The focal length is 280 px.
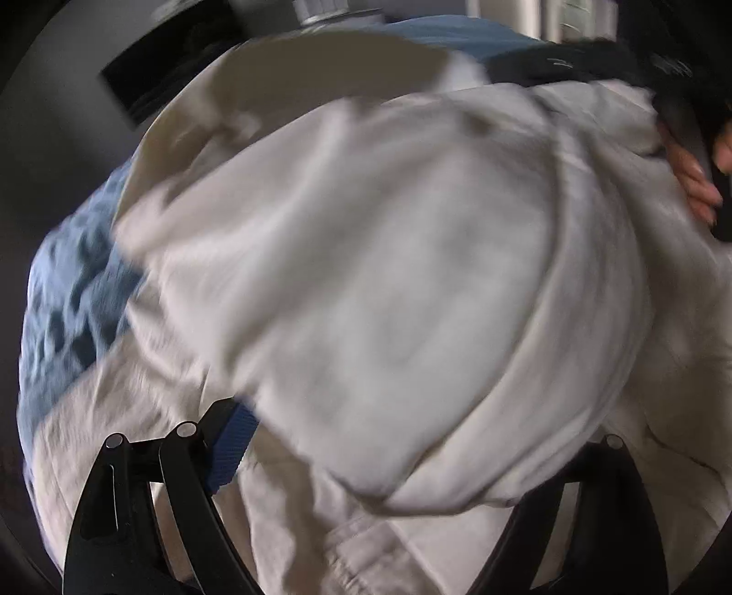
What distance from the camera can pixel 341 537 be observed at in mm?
87

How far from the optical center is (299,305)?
0.234 ft

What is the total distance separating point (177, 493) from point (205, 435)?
0.025 m

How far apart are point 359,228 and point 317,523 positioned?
0.388ft

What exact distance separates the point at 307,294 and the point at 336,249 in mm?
14

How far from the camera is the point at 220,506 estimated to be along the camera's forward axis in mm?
91

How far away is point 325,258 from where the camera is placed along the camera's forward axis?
70 millimetres

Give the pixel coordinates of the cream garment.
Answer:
(389, 284)

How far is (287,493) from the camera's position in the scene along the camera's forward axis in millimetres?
98

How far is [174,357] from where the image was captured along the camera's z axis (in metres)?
0.142

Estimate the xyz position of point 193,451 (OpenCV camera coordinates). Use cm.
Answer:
(-5.0, 4.4, 6.2)

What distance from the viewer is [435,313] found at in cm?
6.2

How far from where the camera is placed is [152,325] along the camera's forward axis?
159 millimetres

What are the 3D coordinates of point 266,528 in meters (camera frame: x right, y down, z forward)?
(-0.043, 0.100, 0.088)
